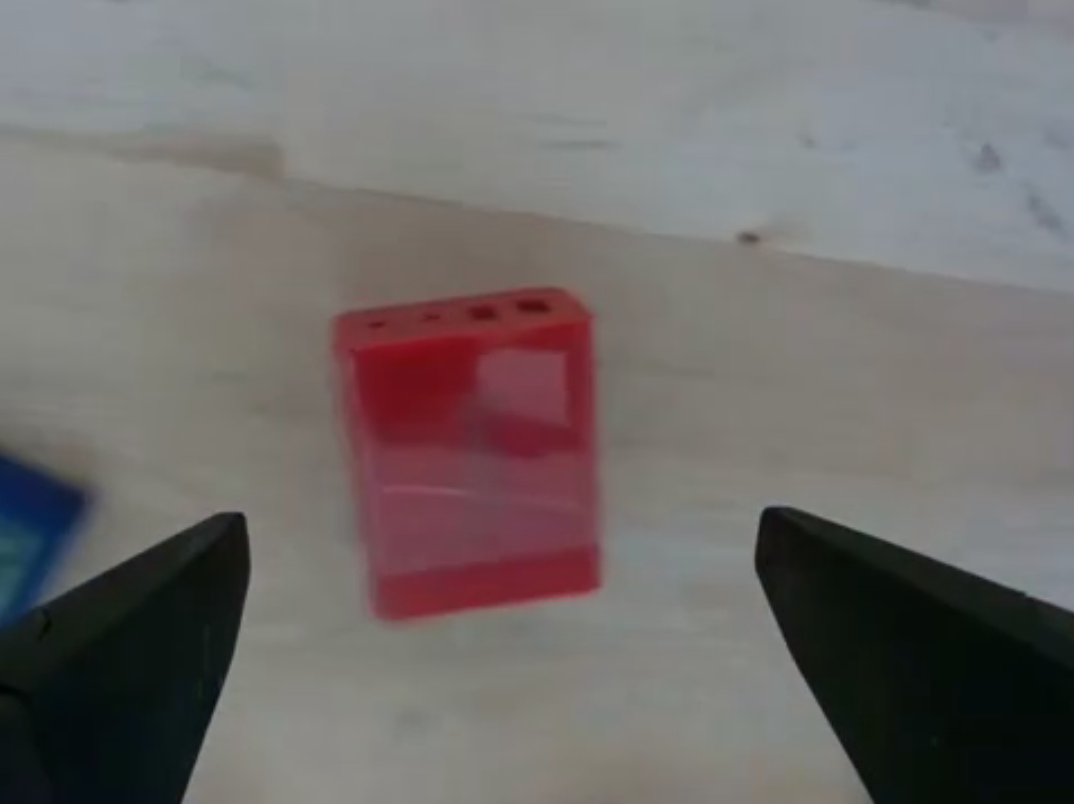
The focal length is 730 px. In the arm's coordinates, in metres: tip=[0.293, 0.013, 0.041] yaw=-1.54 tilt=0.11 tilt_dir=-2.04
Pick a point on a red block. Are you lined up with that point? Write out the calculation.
Red block: at (472, 454)
Where the gripper would land: (480, 474)
Gap right in the image ≈ -0.002 m
Gap up in the image ≈ 0.004 m
Image right, in the arm's axes = (cos(yaw), sin(yaw)) = (cos(-1.54), sin(-1.54)) = (0.031, -1.000)
Image up, in the arm's axes = (-sin(yaw), cos(yaw)) = (1.000, 0.031)
Move = gap right × image right + gap up × image up = -0.002 × (0.031, -1.000) + 0.004 × (1.000, 0.031) = (0.004, 0.002) m
Target = tip + move = (0.293, 0.013) + (0.004, 0.002) = (0.297, 0.015) m
Distance to move = √(0.004² + 0.002²) = 0.004 m
Lined up (within 0.02 m)? 0.004 < 0.02, so yes
